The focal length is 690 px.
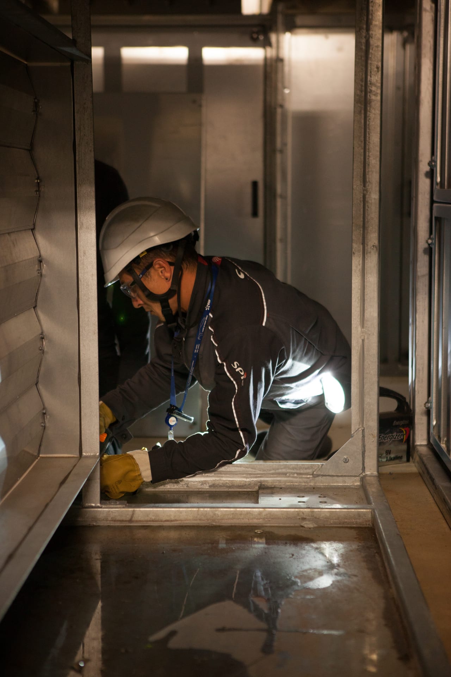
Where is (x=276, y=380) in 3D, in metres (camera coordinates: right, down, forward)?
(0.19, 0.15, 2.54)

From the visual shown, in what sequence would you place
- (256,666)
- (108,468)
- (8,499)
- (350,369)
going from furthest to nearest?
(350,369), (108,468), (8,499), (256,666)

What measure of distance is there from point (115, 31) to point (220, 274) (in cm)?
263

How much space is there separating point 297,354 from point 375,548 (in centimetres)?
79

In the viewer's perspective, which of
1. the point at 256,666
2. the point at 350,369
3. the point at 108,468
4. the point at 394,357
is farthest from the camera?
the point at 394,357

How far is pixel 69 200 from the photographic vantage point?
6.66 ft

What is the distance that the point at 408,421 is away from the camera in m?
2.72

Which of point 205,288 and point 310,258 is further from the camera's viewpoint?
point 310,258

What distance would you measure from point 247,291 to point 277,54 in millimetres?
2665

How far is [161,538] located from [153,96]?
282 centimetres

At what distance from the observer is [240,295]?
7.31 feet

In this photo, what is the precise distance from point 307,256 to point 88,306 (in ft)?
9.02

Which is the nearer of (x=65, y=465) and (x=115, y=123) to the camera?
(x=65, y=465)

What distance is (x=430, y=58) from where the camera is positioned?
8.68 ft

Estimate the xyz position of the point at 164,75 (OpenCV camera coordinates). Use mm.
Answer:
(-374, -1605, 4238)

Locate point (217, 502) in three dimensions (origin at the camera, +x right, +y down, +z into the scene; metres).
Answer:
(-0.02, 0.50, 2.11)

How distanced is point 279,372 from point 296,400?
0.27 m

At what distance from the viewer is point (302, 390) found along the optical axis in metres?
2.65

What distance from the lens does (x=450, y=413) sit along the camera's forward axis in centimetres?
240

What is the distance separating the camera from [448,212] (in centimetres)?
238

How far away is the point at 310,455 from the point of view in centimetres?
289

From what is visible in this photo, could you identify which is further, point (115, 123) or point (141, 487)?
point (115, 123)

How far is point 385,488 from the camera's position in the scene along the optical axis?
95.9 inches
